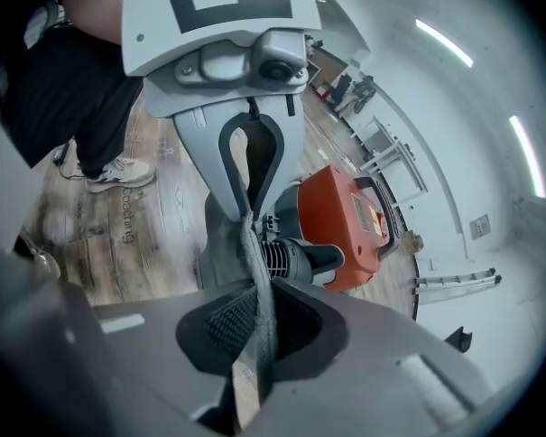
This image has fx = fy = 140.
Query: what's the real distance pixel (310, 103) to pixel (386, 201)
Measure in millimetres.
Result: 2961
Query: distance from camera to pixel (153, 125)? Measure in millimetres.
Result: 453
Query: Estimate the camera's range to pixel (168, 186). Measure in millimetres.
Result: 438
